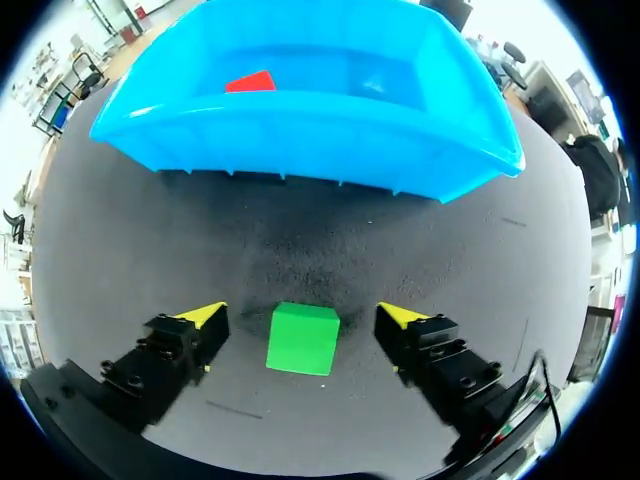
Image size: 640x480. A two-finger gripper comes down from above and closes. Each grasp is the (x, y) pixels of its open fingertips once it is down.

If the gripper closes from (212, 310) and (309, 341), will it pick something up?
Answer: No

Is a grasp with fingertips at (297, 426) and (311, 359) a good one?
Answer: No

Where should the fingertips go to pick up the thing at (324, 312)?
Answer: [[257, 323], [352, 338]]

